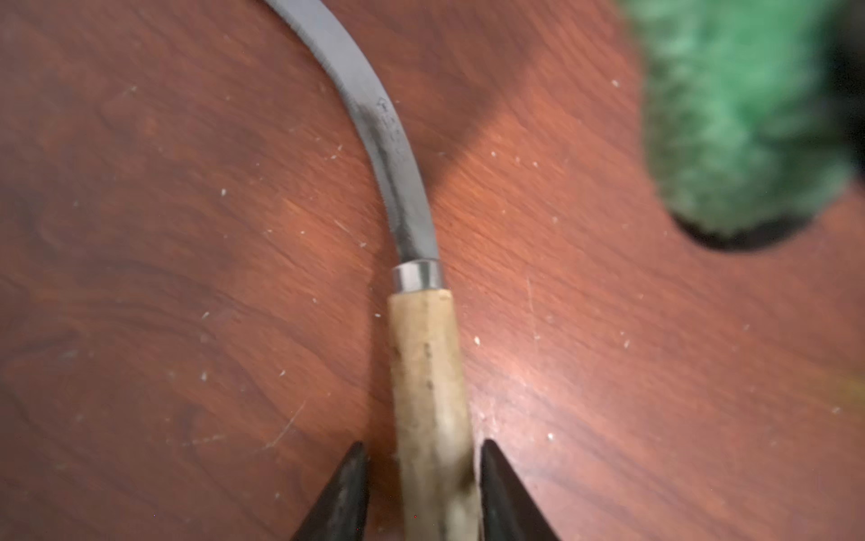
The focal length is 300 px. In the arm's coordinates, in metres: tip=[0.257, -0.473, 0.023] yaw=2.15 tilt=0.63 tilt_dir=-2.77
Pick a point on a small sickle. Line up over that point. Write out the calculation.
Small sickle: pixel (424, 356)
Spot straight below the gripper: (426, 451)
Gap right in the picture ≈ -0.003 m
Gap up in the picture ≈ 0.028 m
Picture right, in the arm's axes = (cos(yaw), sin(yaw)) = (cos(2.15), sin(2.15)) = (-0.547, 0.837)
Picture up, in the arm's axes = (-sin(yaw), cos(yaw)) = (-0.837, -0.547)
Move = gap right * picture right + gap up * picture up = -0.003 * (-0.547, 0.837) + 0.028 * (-0.837, -0.547) = (-0.022, -0.018) m
Goal = tip + move = (0.257, -0.473) + (-0.022, -0.018) = (0.235, -0.491) m
Distance to move = sqrt((-0.022)^2 + (-0.018)^2) = 0.028 m
Lined up already (within 0.02 m)? 0.028 >= 0.02, so no
